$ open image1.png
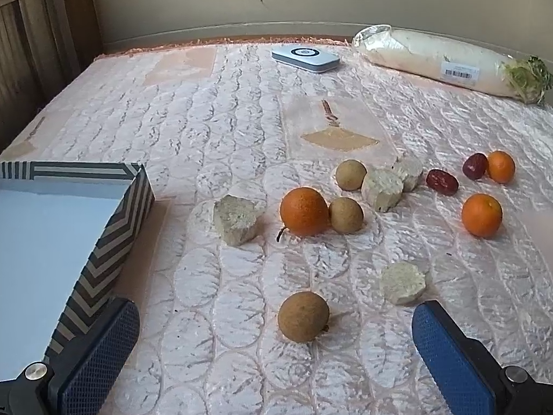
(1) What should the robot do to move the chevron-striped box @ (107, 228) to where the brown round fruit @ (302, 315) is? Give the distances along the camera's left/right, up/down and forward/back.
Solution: right 0.113m / down 0.042m / back 0.021m
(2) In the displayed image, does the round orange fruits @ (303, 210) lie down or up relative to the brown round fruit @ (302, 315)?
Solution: up
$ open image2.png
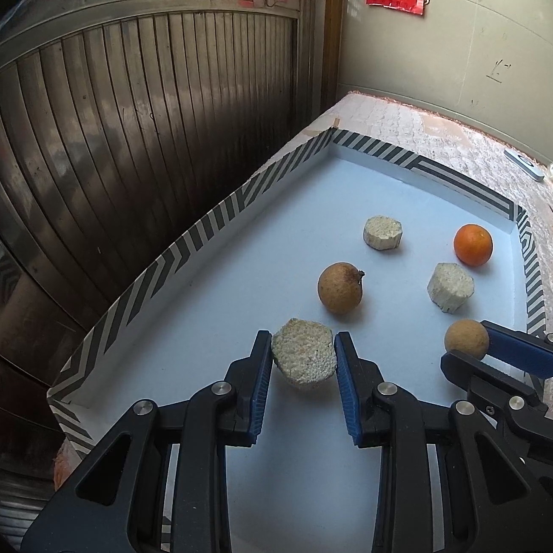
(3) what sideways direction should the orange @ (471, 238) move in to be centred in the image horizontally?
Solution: left
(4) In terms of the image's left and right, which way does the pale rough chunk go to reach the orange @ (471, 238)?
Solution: right
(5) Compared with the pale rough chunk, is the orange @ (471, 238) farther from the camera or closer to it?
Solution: farther
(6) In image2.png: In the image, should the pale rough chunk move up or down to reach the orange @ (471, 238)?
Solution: up
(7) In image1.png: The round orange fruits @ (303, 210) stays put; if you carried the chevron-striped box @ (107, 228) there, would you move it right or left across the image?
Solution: right
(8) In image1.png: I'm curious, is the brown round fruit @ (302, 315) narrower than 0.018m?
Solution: no
